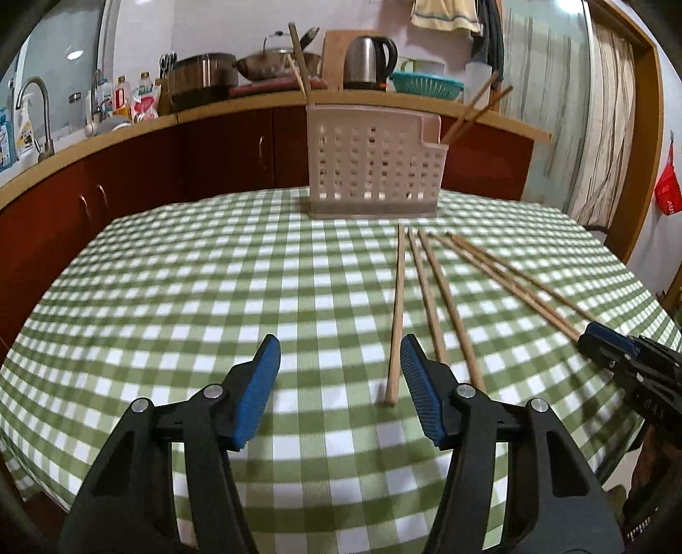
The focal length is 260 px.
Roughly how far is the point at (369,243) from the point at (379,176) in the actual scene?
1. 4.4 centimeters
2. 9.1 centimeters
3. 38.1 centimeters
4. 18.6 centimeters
2

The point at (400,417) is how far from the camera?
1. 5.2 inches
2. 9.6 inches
1

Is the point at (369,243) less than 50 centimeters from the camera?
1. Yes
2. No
1

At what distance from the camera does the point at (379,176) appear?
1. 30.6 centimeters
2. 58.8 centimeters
1

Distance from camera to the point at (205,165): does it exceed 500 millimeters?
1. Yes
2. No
1

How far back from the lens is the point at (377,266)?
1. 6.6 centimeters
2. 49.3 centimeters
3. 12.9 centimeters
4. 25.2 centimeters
4

